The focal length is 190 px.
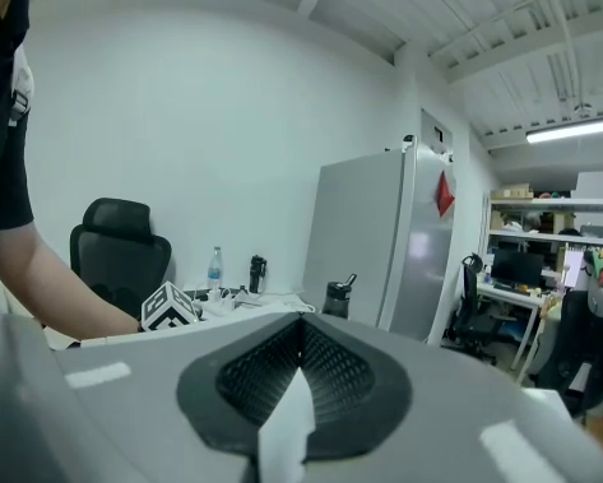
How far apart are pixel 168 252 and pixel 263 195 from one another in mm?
561

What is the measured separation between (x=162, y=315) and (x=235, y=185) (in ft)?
2.713

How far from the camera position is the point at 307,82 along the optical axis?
98.6 cm

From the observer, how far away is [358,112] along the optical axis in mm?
1152

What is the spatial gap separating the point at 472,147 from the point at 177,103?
10.455 feet

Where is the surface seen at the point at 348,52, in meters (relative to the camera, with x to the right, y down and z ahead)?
(0.366, -1.438, 1.049)

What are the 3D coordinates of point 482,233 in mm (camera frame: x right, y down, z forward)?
(2491, -36, 2073)

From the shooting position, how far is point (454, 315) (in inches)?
73.24

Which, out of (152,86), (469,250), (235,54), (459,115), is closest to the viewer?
(152,86)

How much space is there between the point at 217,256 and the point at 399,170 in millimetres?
923

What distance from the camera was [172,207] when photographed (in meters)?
0.854

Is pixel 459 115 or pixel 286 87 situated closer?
pixel 286 87

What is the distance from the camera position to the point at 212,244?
95.6cm

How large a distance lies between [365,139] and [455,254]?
1.296m

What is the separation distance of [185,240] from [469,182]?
9.468 feet

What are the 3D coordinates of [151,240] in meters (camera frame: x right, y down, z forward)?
(-0.709, 0.010, 0.779)

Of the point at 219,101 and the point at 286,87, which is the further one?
the point at 286,87

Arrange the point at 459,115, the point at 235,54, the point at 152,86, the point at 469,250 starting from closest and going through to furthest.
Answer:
the point at 152,86 → the point at 235,54 → the point at 459,115 → the point at 469,250

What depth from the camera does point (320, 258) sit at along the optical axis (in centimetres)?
94.8

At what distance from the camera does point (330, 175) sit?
36.53 inches

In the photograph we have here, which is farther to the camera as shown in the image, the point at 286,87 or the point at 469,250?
the point at 469,250

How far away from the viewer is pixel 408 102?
1.135 metres

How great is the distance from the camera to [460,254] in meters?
1.515
